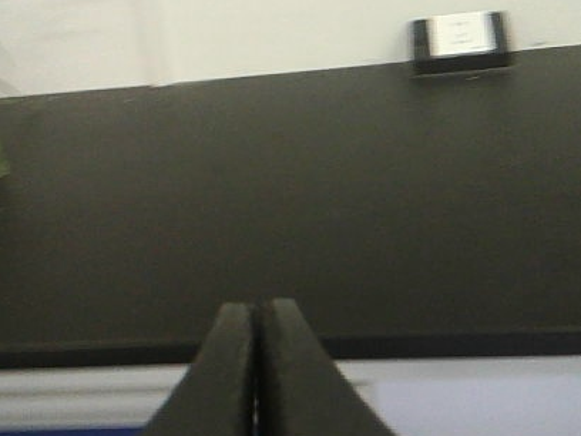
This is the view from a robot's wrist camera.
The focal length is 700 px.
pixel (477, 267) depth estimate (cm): 58.0
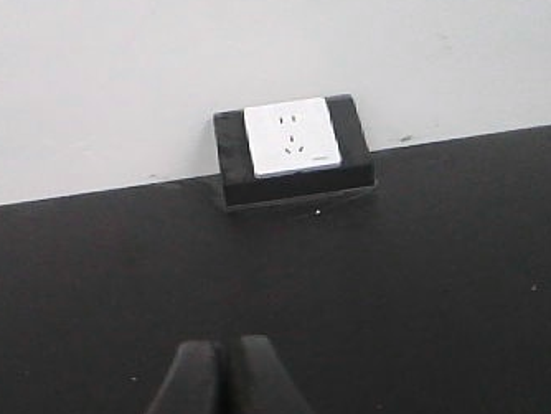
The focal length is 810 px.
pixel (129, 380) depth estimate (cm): 53.8
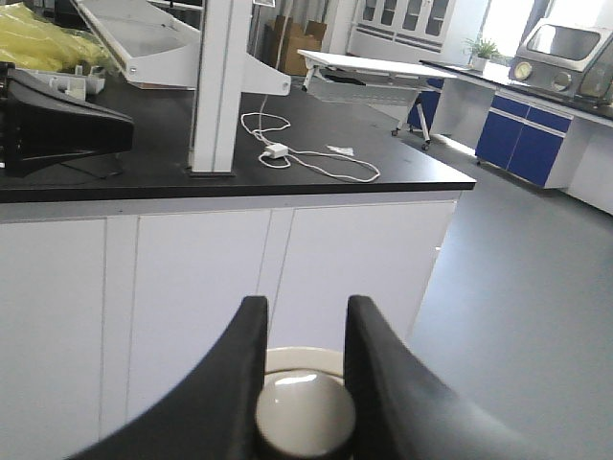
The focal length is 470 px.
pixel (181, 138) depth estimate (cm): 113.7
